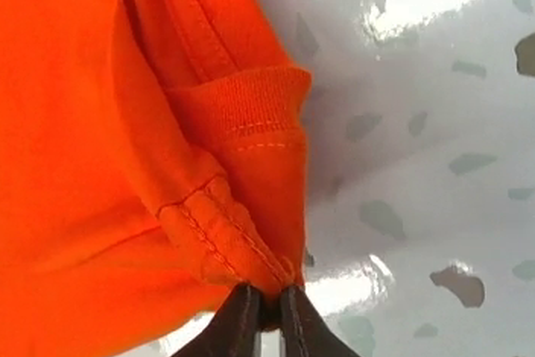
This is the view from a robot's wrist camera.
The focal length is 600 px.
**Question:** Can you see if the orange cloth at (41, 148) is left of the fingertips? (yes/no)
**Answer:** Yes

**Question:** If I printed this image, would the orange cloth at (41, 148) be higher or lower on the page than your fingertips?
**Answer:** Higher

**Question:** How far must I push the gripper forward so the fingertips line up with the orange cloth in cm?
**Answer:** 9.7 centimetres

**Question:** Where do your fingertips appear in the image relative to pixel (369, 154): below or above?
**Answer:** Below

